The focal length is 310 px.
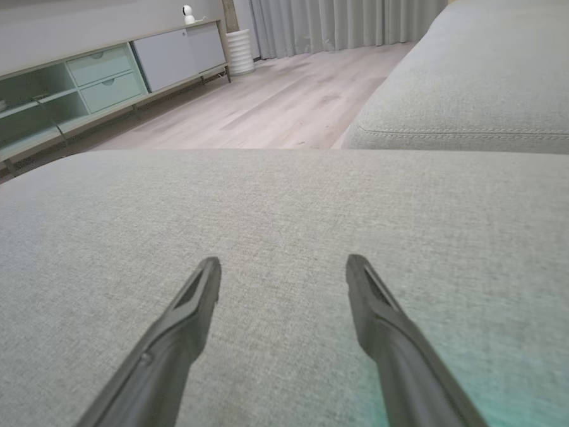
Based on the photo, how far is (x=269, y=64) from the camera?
11.069 feet

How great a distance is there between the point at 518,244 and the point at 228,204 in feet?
0.515

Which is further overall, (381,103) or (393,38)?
(393,38)

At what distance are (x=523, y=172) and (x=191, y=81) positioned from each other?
2957 mm

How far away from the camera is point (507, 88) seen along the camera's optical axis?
388 mm

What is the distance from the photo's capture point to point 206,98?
2.486 m

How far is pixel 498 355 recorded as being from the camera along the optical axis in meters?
0.091

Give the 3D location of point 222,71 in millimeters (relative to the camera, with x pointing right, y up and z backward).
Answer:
(-592, 1354, -3081)

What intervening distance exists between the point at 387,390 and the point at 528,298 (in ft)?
0.240

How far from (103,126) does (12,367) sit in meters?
2.549

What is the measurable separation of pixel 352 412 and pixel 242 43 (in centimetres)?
341.3

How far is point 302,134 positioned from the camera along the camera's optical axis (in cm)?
144.5

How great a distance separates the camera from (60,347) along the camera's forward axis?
126mm

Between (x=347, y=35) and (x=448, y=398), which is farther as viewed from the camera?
(x=347, y=35)

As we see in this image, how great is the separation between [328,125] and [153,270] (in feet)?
4.664

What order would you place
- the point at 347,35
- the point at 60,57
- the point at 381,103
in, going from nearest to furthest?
the point at 381,103 < the point at 60,57 < the point at 347,35

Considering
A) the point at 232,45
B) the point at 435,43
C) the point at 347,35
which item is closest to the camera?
the point at 435,43

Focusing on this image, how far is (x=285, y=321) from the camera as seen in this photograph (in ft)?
0.378

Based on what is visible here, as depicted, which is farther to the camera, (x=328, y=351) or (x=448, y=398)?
(x=328, y=351)

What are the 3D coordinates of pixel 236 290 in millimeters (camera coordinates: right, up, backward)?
(-21, -34, -134)

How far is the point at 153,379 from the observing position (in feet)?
0.201

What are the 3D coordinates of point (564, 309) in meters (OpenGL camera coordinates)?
(0.094, -0.032, -0.100)

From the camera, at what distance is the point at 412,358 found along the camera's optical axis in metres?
0.067
